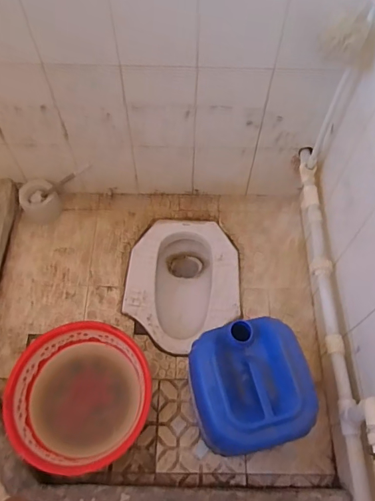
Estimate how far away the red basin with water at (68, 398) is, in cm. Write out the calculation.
Edge pixels: (77, 320), (77, 475)
Actual span ≈ 42.6 cm
Span in the image = 475 - 320 = 155 px
Focal length ≈ 410 px
Distance from the camera = focal length * actual span / span in the image = 410 * 42.6 / 155 = 112.7 cm
